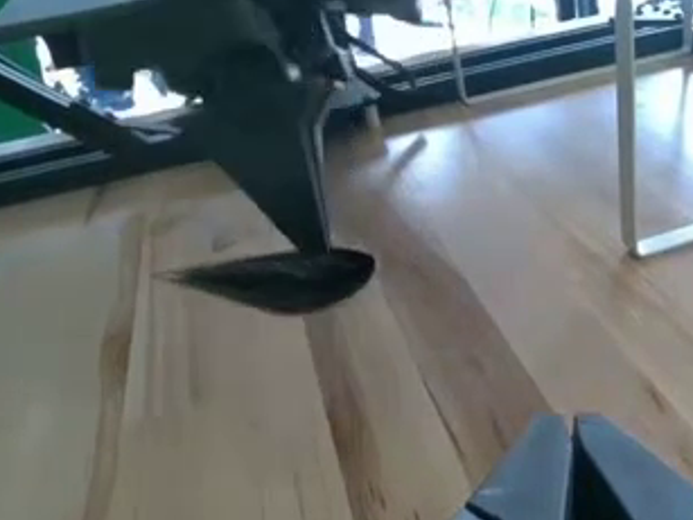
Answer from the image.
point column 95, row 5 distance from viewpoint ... 104.0cm
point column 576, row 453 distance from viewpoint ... 8.5cm
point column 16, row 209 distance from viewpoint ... 63.6cm
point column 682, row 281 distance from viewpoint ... 34.4cm
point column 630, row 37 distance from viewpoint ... 32.3cm
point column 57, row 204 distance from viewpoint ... 63.0cm
